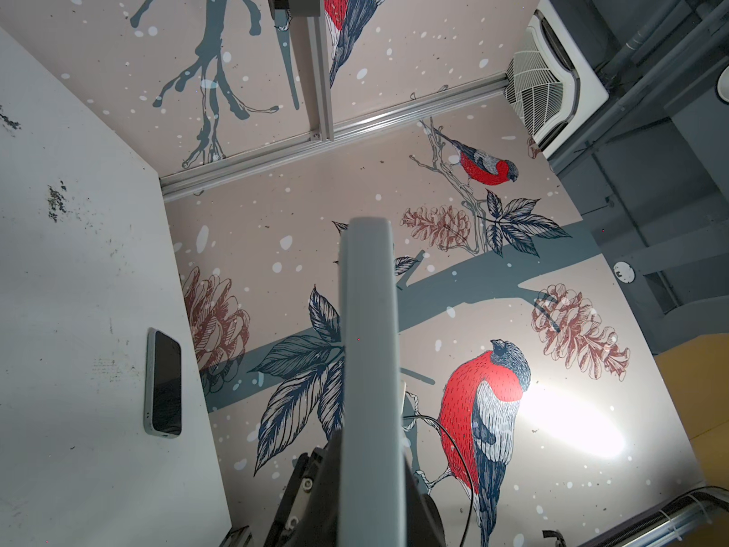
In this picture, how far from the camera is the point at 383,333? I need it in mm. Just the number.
70
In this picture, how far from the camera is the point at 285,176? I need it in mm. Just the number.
785
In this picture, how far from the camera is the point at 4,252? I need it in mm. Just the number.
302
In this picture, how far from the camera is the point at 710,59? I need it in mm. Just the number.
1474
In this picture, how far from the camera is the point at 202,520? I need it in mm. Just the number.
480
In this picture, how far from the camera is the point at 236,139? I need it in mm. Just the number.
723
